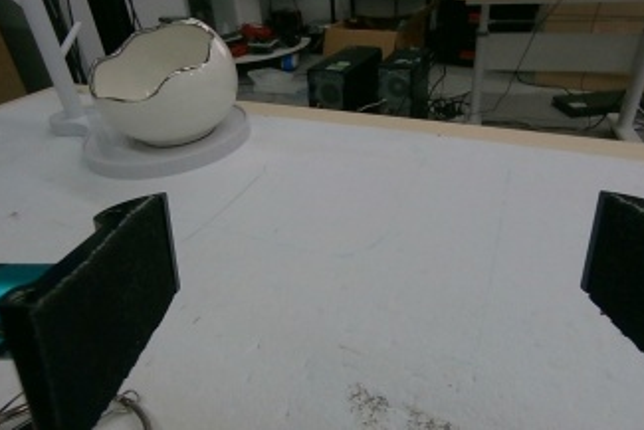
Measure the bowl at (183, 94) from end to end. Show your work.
Physical size ≈ 12.3 cm
Opposite edges: (114, 125), (224, 44)
Apparent size = sqrt((224 - 114)^2 + (125 - 44)^2) = 137 px
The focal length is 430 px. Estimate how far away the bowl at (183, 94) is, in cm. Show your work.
Depth = focal length * physical size / apparent size = 430 * 12.3 / 137 = 38.6 cm
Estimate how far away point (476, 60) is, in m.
1.700
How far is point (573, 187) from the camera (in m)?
0.328
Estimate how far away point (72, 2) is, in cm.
129.4
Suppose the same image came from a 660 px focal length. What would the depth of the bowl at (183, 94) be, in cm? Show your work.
Depth = focal length * physical size / apparent size = 660 * 12.3 / 137 = 59.3 cm
